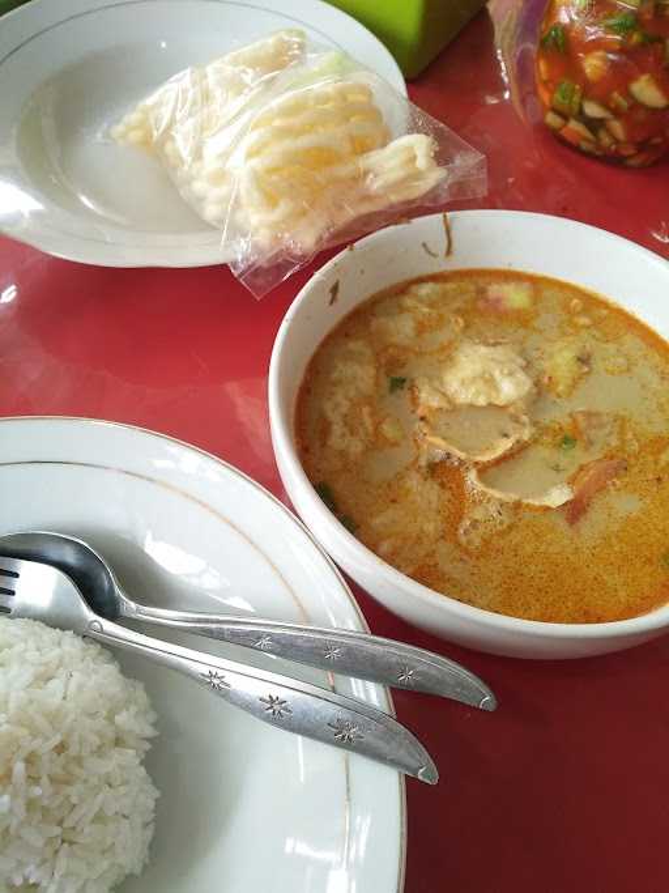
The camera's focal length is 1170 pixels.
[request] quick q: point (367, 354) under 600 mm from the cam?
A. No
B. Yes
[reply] B
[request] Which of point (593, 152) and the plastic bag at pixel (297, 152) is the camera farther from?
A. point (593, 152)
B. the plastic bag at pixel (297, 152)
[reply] A
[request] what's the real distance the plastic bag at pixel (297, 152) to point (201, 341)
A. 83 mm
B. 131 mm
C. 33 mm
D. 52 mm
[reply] A
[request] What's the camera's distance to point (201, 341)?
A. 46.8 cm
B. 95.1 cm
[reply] A
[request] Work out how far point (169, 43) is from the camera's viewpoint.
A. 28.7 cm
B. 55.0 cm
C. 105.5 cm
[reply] B
